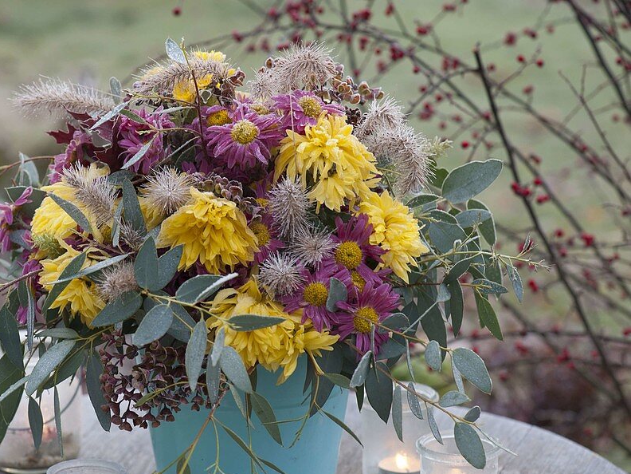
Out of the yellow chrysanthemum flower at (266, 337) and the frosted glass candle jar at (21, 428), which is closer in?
the yellow chrysanthemum flower

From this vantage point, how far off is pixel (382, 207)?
1194 mm

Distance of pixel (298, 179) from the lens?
1176 mm

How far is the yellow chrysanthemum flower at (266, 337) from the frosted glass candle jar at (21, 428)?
386 mm

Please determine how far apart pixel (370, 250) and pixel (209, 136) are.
162 mm

